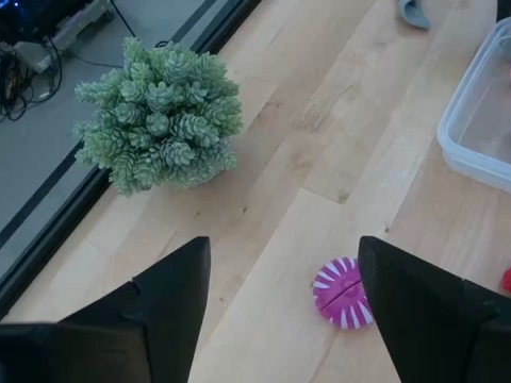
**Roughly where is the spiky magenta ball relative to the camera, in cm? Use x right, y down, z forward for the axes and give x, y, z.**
6.6, 7.4, 26.0

